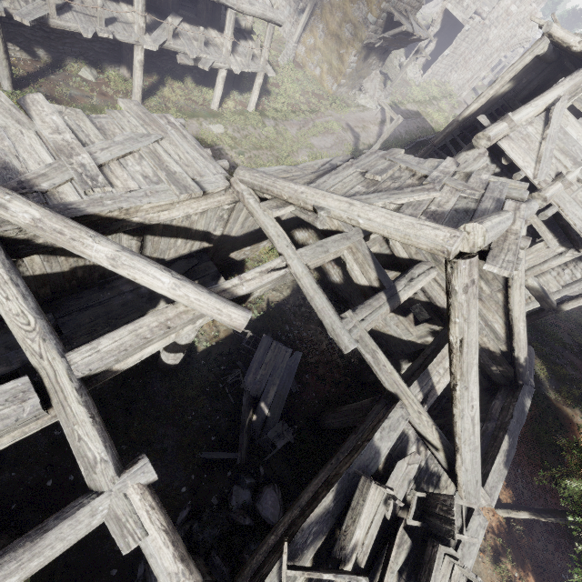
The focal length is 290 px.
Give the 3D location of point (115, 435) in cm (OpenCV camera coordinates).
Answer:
(-447, 366, 739)

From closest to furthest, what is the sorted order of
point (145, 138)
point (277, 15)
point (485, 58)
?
point (145, 138)
point (277, 15)
point (485, 58)

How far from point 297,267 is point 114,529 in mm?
5111

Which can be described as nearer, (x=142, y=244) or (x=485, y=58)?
(x=142, y=244)

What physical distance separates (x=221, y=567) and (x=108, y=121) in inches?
395

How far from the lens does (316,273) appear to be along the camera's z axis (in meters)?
13.5

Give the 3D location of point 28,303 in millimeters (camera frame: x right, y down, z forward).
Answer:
(-3620, 169, 4016)

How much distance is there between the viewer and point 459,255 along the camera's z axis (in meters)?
4.41

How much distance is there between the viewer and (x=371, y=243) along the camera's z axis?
1063 cm

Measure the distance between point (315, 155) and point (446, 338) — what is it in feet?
50.1

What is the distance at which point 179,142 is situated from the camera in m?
7.00

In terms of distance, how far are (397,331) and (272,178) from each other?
7.99 m

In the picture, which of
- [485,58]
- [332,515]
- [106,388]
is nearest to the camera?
[332,515]

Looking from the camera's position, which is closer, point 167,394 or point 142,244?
point 142,244

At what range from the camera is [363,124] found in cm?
2416

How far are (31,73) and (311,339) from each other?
634 inches

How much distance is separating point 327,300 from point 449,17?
146ft

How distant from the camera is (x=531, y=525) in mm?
9336

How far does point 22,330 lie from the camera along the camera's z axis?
3.88 meters

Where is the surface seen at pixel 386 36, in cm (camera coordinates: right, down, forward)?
(666, -1782, 2041)

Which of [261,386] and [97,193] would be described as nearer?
[97,193]

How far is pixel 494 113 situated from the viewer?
1591 centimetres

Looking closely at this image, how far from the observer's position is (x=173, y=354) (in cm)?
711
